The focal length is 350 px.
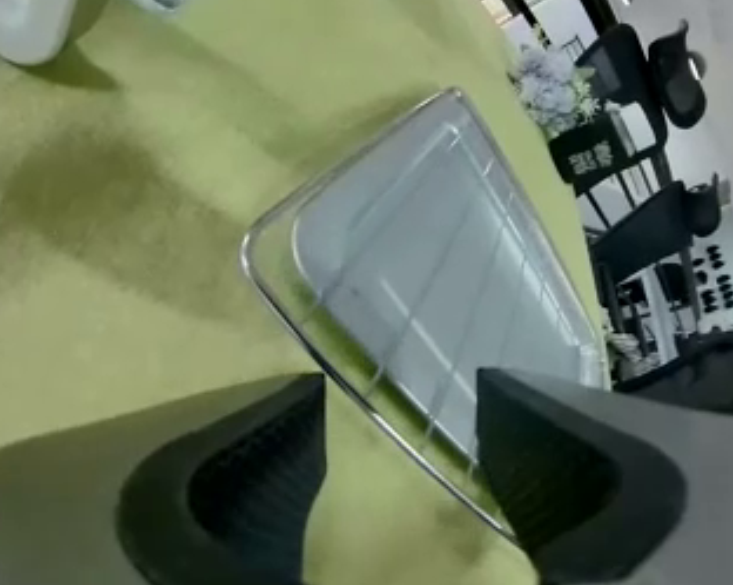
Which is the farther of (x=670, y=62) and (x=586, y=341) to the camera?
(x=670, y=62)

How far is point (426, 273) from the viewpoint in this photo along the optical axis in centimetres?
18.0

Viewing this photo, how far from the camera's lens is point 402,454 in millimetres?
144

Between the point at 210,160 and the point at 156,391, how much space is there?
72mm

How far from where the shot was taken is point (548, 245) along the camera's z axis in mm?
286

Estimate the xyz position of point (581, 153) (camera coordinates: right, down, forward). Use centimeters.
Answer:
(32.1, -19.4, 44.3)

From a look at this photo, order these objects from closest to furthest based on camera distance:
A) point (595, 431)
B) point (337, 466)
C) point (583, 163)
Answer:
point (595, 431)
point (337, 466)
point (583, 163)

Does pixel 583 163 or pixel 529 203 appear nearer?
pixel 529 203

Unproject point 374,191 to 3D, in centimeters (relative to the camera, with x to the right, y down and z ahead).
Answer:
(0.4, -4.8, 16.5)

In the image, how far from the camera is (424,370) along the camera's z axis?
16.3cm

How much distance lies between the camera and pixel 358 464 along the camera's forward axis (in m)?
0.13

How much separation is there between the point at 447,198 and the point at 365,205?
0.08 meters

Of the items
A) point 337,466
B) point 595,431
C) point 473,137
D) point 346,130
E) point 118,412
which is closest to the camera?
point 595,431

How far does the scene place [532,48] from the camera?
399mm

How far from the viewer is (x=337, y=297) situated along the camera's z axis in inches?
5.42

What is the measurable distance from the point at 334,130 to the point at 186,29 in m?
0.08

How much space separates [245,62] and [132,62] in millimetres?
47

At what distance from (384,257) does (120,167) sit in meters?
0.11

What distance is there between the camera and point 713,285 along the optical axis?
4223 millimetres

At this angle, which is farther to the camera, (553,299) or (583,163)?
(583,163)

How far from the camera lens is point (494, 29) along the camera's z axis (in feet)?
1.49

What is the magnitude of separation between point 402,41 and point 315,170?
16.3 centimetres

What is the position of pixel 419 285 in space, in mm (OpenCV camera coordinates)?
(26, -3, 174)
